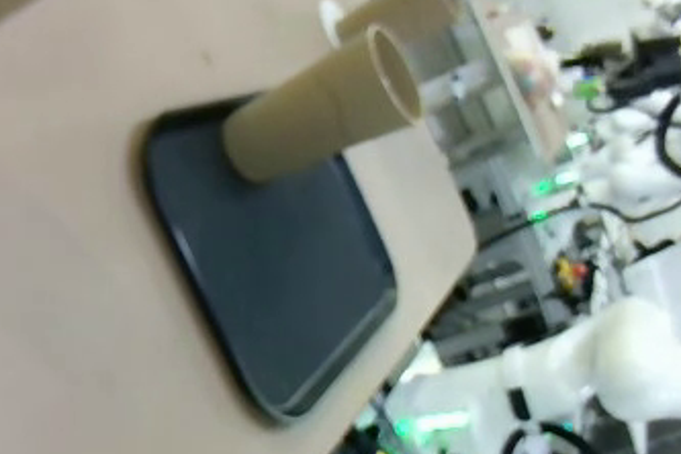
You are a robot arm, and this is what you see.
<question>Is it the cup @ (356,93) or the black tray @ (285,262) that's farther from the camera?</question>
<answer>The black tray.</answer>
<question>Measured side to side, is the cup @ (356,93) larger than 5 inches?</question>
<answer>No.</answer>
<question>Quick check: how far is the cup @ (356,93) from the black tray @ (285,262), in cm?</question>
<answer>17.4 centimetres.</answer>
